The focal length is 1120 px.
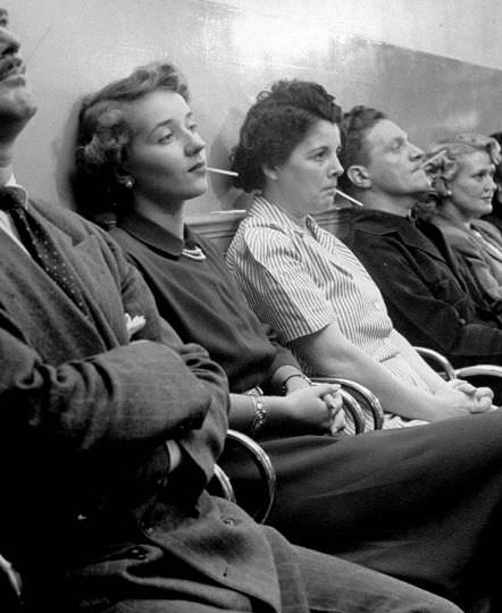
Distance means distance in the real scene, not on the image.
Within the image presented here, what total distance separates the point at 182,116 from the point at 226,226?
47 centimetres

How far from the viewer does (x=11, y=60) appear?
171 cm

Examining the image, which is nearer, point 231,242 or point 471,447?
point 471,447

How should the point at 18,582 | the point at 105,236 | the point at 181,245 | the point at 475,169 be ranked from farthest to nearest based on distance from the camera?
the point at 475,169
the point at 181,245
the point at 105,236
the point at 18,582

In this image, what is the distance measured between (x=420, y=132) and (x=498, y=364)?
58.8 inches

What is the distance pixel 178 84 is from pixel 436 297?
44.9 inches

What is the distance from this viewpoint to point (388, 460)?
2.11 metres

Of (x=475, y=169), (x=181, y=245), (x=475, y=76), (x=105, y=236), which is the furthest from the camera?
(x=475, y=76)

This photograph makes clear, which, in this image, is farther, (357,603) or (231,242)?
(231,242)

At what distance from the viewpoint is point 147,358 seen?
5.19ft

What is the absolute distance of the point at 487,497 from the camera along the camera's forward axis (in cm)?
208

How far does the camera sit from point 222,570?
157cm

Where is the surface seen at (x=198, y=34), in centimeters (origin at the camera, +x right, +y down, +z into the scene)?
(-14, -72, 299)

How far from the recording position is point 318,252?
2.86 m

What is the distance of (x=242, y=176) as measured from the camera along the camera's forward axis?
3037mm

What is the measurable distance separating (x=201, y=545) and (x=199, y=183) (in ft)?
3.47

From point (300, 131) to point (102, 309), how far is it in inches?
55.5

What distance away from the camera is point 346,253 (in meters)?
3.06

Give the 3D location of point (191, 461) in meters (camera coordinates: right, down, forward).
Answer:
(-0.09, 0.23, 1.63)

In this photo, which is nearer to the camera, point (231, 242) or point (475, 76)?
point (231, 242)

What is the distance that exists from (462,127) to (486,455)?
120 inches

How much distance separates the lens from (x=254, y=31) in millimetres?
3283

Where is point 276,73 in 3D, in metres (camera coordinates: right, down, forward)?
(0.08, -0.71, 3.41)
